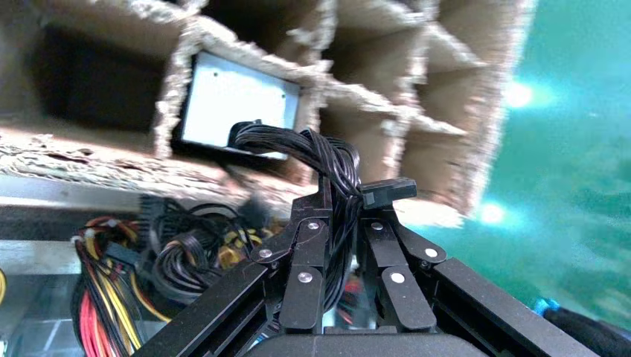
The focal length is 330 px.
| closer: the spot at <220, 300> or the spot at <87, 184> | spot at <220, 300> |
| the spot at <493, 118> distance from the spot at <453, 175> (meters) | 0.068 |
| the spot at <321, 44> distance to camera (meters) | 0.247 |
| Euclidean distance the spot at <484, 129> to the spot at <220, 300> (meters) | 0.315 |
